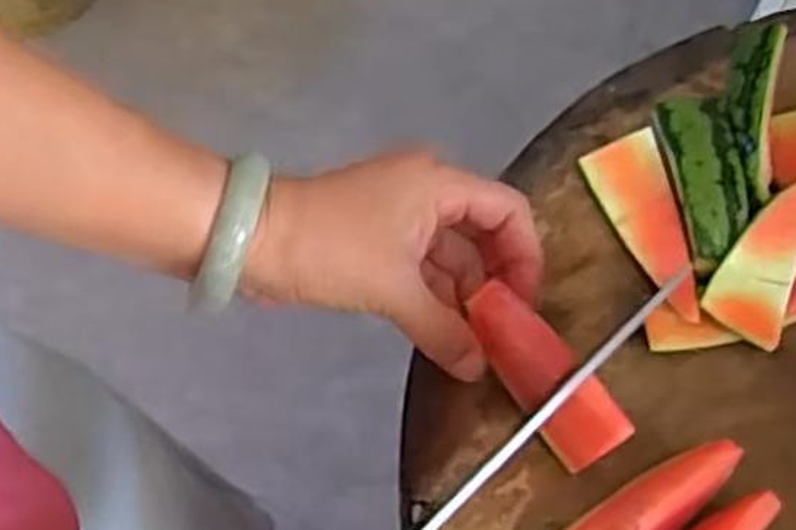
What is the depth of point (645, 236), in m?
0.460
